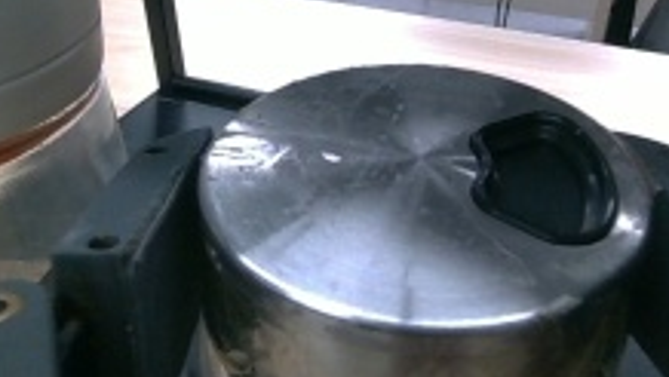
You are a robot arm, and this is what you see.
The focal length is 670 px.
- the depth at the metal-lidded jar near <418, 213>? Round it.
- About 7 centimetres.
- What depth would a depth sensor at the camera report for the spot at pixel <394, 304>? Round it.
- About 6 centimetres.
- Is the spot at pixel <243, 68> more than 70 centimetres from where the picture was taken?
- No.
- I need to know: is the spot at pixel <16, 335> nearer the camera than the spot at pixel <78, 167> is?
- Yes.
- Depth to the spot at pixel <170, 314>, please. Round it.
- About 8 centimetres.
